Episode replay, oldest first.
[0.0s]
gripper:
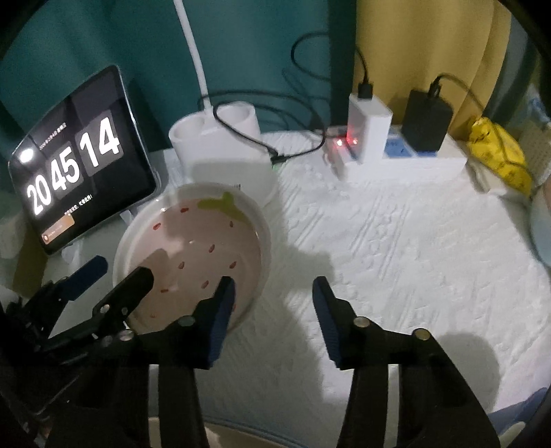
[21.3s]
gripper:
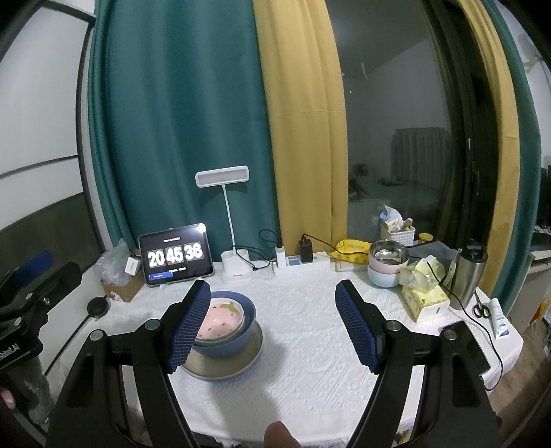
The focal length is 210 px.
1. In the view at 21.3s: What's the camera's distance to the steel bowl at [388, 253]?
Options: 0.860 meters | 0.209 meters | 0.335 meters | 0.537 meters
0.537 meters
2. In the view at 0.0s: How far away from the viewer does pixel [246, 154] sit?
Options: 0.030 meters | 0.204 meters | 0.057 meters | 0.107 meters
0.204 meters
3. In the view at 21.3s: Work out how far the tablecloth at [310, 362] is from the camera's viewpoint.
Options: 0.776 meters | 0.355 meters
0.355 meters
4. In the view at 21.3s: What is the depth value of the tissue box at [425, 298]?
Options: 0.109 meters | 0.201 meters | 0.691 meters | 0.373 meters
0.373 meters
